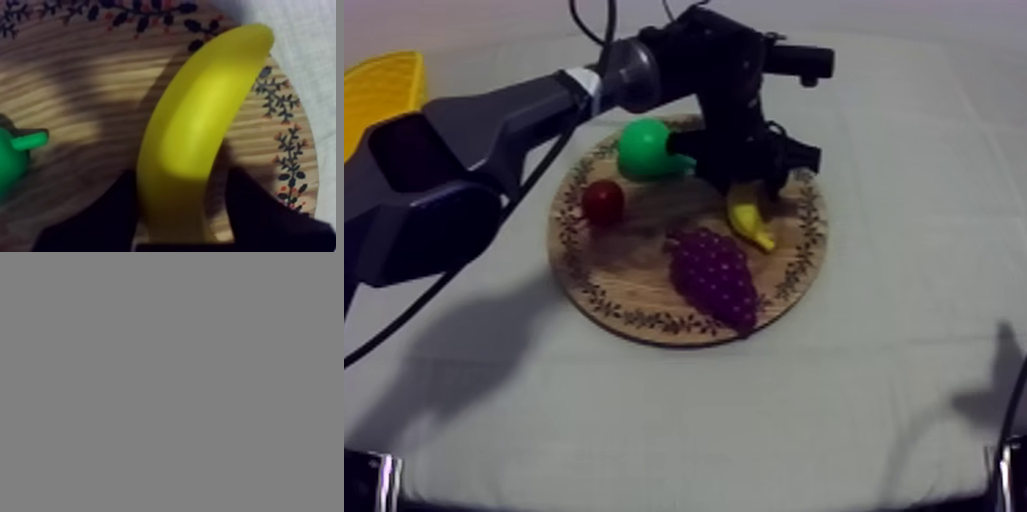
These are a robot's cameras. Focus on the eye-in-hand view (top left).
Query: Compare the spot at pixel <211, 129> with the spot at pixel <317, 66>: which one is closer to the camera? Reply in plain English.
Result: When the spot at pixel <211, 129> and the spot at pixel <317, 66> are compared by distance to the camera, the closer is the spot at pixel <211, 129>.
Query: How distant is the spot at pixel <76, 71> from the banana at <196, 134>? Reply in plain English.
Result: The direct distance between the banana at <196, 134> and the spot at pixel <76, 71> works out to 7.4 centimeters.
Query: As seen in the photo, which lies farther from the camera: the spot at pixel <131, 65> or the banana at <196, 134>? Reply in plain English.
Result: Measured from the camera, the farther of the spot at pixel <131, 65> and the banana at <196, 134> is the spot at pixel <131, 65>.
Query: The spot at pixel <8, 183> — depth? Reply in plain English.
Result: In this image, the depth of the spot at pixel <8, 183> is roughly 12.2 centimeters.
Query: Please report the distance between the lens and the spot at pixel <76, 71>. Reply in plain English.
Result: The camera sees the spot at pixel <76, 71> at a depth of 13.3 centimeters.
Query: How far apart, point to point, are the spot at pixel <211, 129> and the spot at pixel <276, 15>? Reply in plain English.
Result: The segment joining the spot at pixel <211, 129> and the spot at pixel <276, 15> has a length of 10.7 centimeters.
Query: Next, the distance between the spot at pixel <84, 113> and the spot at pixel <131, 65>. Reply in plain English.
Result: In the real scene, the spot at pixel <84, 113> and the spot at pixel <131, 65> are separated by 3.7 centimeters, point to point.
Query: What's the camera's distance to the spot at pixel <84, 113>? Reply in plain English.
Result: The spot at pixel <84, 113> lies at roughly 13.8 centimeters from the camera.
